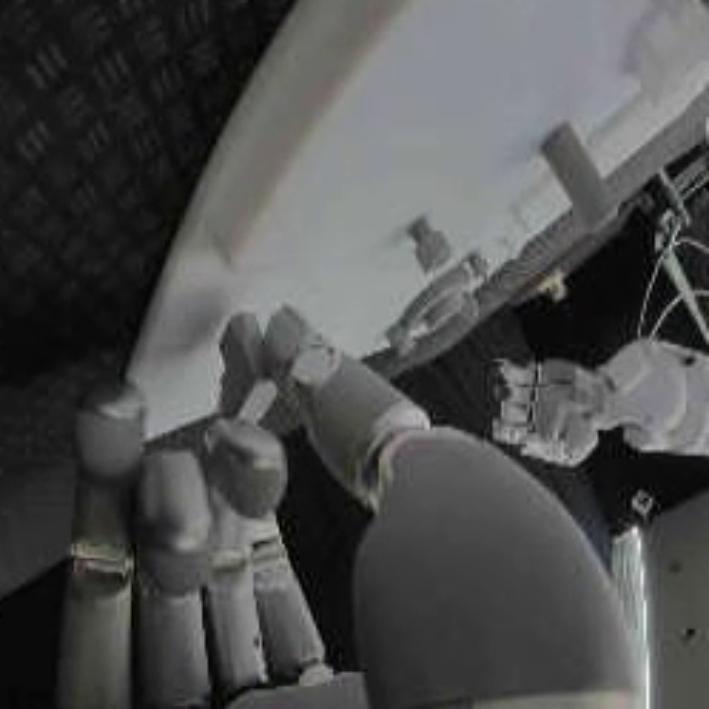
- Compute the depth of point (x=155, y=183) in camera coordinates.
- I'd say 7.8 centimetres.
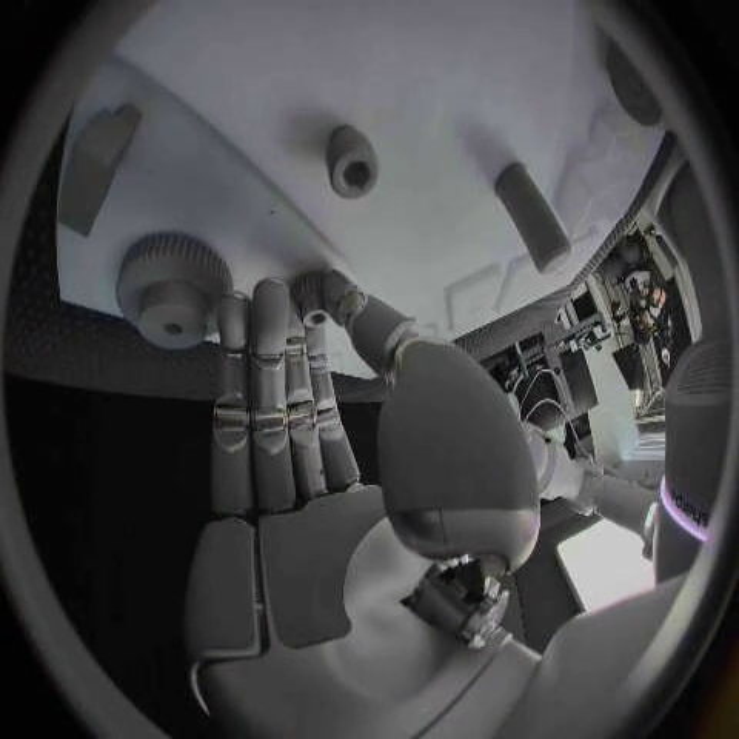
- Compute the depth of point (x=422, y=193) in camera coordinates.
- I'd say 7.0 centimetres.
